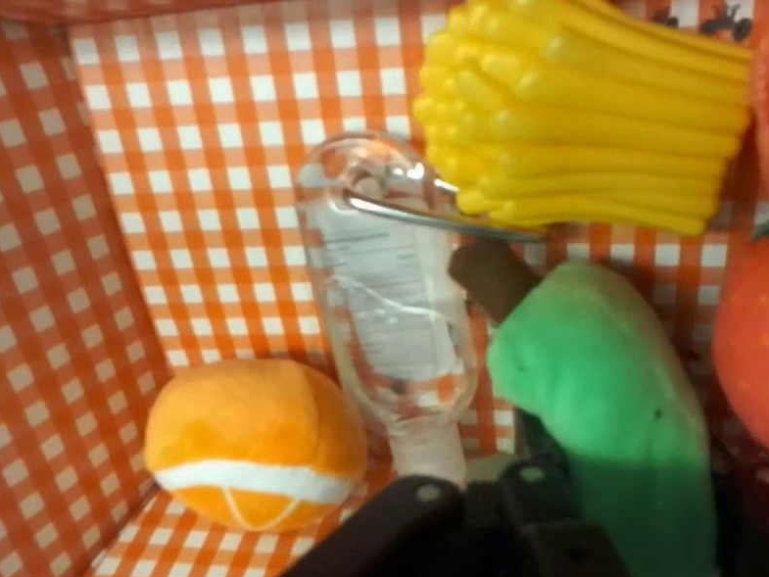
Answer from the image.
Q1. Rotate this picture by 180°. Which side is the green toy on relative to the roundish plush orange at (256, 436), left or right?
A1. left

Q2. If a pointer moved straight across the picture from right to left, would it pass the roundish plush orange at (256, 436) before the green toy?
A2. no

